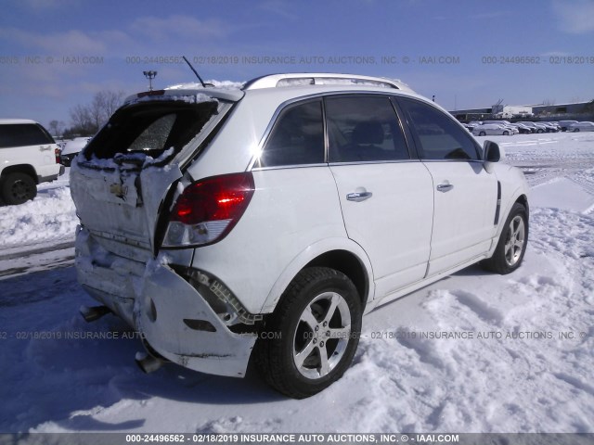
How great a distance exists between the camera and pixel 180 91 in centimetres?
280

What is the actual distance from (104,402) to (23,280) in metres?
2.97

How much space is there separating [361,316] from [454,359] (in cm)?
71

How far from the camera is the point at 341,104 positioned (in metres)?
3.01

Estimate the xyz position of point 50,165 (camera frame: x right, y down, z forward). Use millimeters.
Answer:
(-6227, -1442, 11094)

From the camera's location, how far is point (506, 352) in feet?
10.2

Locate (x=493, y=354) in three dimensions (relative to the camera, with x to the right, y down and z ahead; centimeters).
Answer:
(137, 92, 307)

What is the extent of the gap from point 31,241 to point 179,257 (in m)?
5.83

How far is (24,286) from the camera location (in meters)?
4.68

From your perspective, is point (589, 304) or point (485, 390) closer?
point (485, 390)

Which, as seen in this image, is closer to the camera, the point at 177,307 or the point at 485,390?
the point at 177,307

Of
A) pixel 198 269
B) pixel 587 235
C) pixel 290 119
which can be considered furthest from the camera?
pixel 587 235

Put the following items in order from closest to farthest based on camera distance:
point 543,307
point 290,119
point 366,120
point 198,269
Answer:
point 198,269 → point 290,119 → point 366,120 → point 543,307

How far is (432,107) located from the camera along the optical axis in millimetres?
3814

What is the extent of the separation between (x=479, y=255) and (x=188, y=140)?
3.13 metres

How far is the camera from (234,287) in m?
2.27

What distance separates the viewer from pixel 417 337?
3293 millimetres

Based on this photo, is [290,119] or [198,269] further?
[290,119]

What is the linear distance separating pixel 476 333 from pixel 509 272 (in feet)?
5.54

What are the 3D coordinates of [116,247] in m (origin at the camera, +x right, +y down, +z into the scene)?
(-1.11, 0.15, 2.71)

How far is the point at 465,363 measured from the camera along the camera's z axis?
116 inches

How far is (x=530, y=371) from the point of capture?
2.89 meters

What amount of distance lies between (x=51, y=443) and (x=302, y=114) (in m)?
2.30
